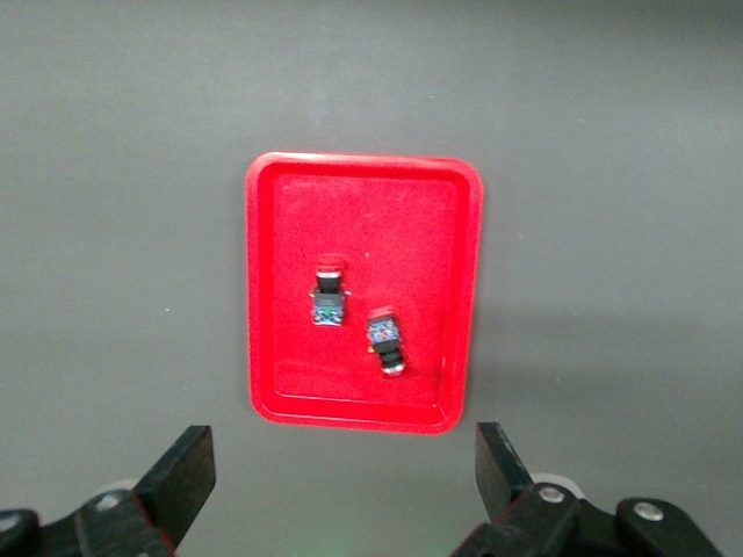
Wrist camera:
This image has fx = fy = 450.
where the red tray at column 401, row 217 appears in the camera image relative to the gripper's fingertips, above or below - above
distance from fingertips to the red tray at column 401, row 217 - 396mm
